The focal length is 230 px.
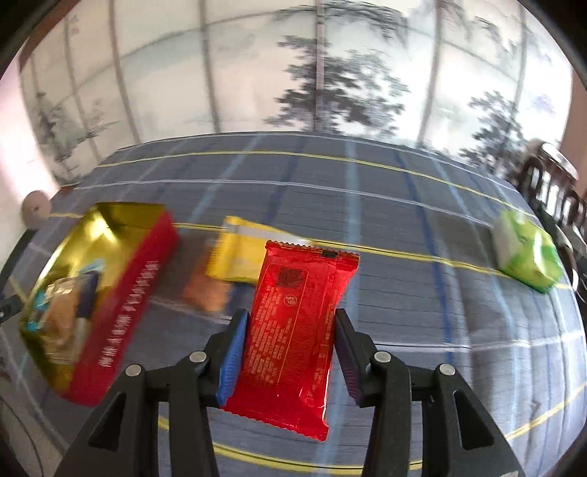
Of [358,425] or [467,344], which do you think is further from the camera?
[467,344]

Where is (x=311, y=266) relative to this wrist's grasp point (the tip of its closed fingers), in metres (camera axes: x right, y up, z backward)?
(0.012, 0.029, 0.000)

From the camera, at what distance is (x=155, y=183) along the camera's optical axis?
0.353 m

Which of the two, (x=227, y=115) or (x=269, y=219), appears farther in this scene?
(x=227, y=115)

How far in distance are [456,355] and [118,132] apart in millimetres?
1584

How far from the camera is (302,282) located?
12.3 centimetres

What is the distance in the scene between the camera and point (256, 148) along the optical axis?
417 mm

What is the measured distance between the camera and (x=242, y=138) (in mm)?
462

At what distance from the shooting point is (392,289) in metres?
0.204

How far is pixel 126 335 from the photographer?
0.540 ft

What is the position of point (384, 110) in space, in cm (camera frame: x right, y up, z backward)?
(40.1, 60.7, -75.1)

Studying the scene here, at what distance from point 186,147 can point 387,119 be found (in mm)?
813

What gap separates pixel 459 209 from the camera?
11.49 inches

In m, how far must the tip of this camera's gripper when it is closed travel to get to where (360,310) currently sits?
0.090

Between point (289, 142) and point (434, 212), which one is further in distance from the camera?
point (289, 142)

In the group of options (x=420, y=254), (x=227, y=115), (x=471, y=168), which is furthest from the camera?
(x=227, y=115)

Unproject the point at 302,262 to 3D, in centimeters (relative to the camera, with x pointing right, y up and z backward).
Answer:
(0.8, -0.5, -13.2)

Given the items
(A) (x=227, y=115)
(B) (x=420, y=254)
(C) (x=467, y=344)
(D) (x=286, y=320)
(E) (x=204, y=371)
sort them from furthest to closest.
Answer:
(A) (x=227, y=115)
(B) (x=420, y=254)
(C) (x=467, y=344)
(D) (x=286, y=320)
(E) (x=204, y=371)

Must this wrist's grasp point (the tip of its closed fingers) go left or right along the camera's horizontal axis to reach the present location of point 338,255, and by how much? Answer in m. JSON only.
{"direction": "right", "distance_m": 0.029}

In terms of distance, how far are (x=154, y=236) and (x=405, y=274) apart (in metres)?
0.264

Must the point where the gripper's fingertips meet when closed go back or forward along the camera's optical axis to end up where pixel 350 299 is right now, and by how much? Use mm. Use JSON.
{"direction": "forward", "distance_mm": 71}

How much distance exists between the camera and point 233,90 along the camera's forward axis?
77.5cm

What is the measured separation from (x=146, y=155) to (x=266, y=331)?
1.928ft

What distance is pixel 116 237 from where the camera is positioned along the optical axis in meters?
0.260

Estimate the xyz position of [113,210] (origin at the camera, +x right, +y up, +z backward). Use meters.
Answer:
(-0.251, 0.063, -0.246)

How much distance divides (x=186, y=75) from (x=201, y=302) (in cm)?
107.5

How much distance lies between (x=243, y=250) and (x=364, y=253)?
5.01 inches
